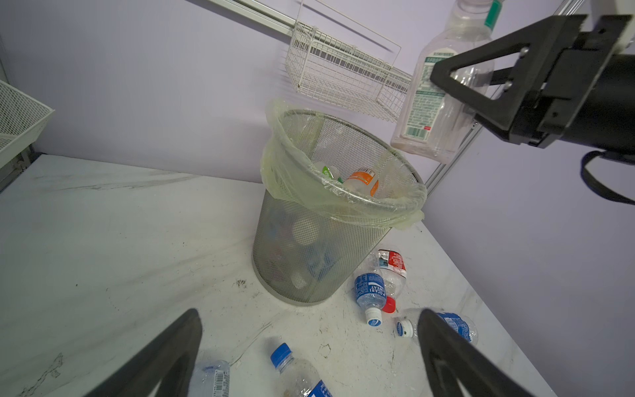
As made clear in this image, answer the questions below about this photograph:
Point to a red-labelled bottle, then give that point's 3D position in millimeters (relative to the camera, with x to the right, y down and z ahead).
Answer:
(394,265), at (211, 169, 577)

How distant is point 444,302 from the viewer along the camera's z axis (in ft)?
1.98

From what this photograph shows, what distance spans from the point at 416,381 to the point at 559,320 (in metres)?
0.46

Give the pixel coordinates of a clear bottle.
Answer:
(426, 113)

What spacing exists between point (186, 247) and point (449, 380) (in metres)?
0.48

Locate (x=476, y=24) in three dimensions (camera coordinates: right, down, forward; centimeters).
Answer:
(14.8, -14.5, 20.1)

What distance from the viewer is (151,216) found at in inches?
18.57

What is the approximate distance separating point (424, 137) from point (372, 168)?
262 millimetres

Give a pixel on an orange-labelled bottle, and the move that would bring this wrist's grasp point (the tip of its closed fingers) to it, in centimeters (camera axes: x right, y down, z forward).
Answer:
(364, 179), offset (9.5, -7.9, 31.7)

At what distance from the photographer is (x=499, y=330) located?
60.3cm

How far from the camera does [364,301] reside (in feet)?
1.56

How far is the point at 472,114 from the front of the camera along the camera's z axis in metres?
0.20

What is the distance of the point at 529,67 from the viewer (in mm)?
151

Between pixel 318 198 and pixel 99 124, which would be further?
pixel 99 124

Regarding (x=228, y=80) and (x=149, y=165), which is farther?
(x=149, y=165)

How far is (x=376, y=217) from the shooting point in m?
0.28

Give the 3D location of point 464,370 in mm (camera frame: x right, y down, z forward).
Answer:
(48, 52, 70)

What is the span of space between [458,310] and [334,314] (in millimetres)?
378

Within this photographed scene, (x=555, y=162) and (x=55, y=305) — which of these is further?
(x=555, y=162)

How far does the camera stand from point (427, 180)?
0.92m
